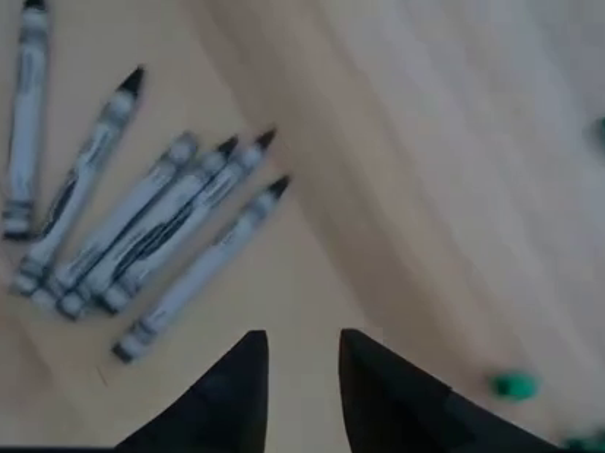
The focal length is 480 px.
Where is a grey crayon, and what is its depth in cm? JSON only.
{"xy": [116, 116], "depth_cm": 17.1}
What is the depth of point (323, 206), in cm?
19.3
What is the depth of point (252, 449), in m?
0.074
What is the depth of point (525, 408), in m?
0.210
